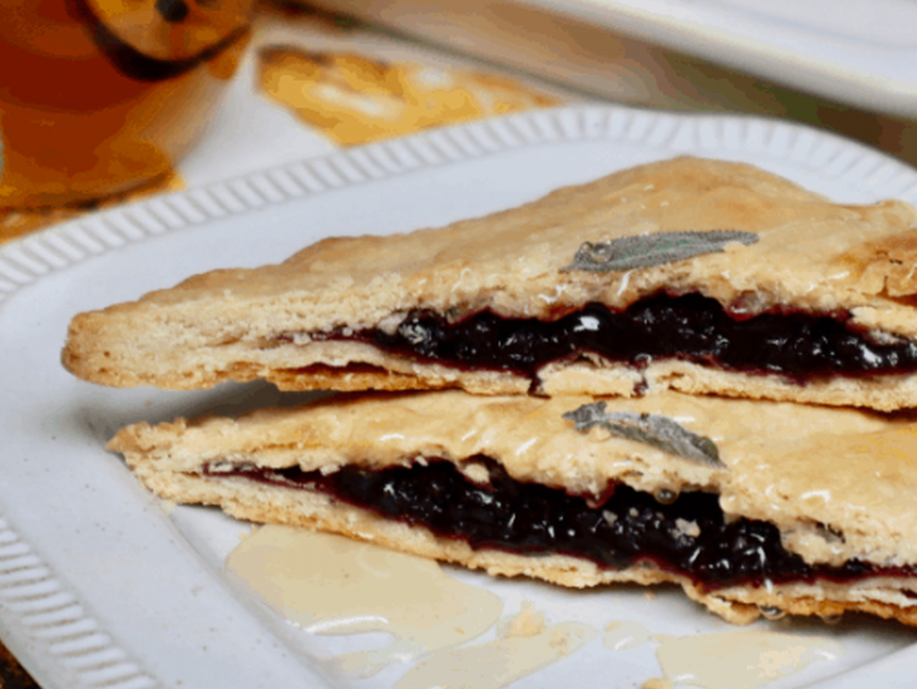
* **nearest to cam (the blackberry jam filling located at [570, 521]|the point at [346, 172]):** blackberry jam filling located at [570, 521]
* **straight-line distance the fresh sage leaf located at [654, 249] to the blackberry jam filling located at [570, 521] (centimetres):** 3.5
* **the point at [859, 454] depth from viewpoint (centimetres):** 29.5
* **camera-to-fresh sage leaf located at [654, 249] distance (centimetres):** 30.7
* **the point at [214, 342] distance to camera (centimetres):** 30.9
